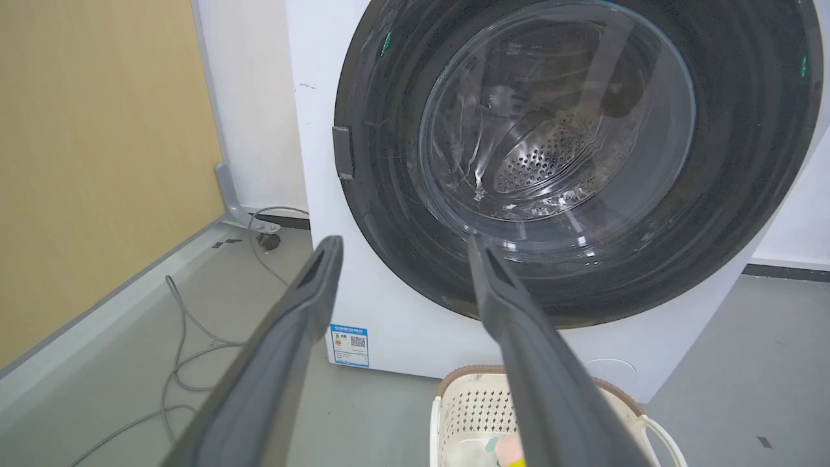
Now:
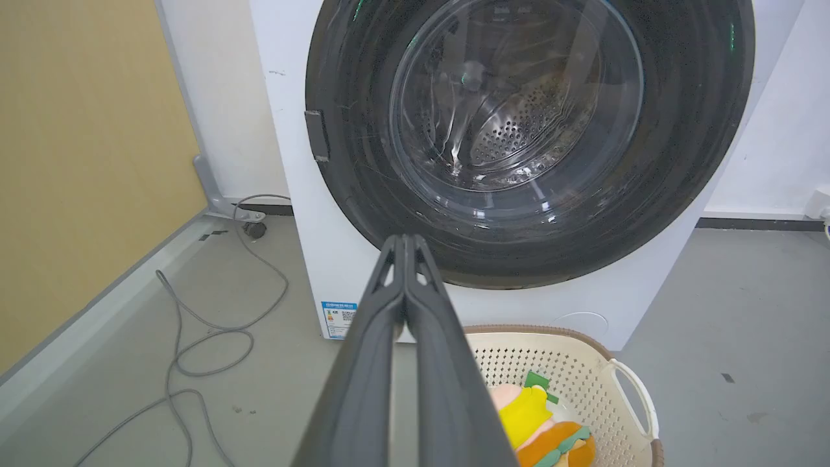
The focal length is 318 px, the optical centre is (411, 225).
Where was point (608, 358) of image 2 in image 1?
[638, 413]
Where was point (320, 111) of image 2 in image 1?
[349, 128]
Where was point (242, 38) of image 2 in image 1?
[275, 53]
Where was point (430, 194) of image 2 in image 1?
[458, 222]
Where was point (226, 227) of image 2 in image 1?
[240, 236]
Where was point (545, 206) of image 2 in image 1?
[581, 241]
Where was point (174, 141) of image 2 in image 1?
[199, 149]
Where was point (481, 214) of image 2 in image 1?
[512, 246]
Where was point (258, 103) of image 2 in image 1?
[284, 117]
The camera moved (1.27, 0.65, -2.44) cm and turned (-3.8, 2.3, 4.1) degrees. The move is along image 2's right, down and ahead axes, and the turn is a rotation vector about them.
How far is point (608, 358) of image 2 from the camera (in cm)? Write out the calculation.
Match in image 1: (638, 413)
Lens distortion: too large to triangulate
Estimated depth ≈ 47.7 cm
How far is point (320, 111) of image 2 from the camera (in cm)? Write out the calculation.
Match in image 1: (349, 128)
Lens distortion: small
Without the rotation = (349, 128) rotated by (3.8, -2.3, -4.1) degrees = (326, 109)
Shift in x = 326 - 320 = 6 px, too small to triangulate
Estimated depth ≈ 36.7 cm
